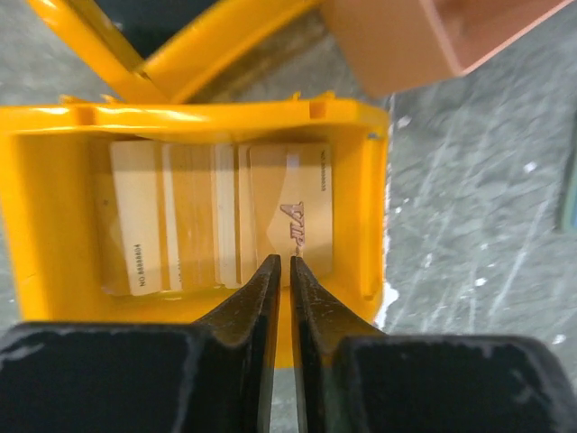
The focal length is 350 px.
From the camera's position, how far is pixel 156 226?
0.197 metres

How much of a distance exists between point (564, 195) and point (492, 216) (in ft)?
0.218

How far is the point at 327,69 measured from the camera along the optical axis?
220mm

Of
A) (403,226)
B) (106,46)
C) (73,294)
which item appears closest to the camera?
(106,46)

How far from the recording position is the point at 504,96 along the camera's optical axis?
0.817 ft

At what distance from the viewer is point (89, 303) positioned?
0.184 metres

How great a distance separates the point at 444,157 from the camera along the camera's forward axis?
0.816ft

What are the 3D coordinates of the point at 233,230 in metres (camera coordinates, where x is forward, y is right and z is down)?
(0.208, -0.032, 0.007)

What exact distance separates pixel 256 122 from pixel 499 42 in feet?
0.362

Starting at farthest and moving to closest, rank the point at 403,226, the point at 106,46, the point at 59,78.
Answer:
the point at 403,226 → the point at 59,78 → the point at 106,46

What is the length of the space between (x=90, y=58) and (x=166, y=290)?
126 mm

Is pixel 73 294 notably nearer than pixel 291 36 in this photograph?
Yes

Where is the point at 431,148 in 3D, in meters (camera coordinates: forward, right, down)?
(0.245, 0.100, -0.049)

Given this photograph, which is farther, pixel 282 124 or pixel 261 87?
pixel 261 87

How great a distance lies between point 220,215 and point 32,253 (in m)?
0.091

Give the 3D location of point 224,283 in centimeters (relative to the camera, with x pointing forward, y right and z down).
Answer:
(21.4, -3.9, 3.9)

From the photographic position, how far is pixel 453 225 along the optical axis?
0.261m

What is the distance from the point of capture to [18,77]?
0.187 m

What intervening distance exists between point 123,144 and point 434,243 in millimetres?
217

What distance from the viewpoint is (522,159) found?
262 millimetres

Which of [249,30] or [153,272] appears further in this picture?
[153,272]

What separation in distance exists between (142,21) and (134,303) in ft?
0.521

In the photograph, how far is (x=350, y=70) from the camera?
0.223 m
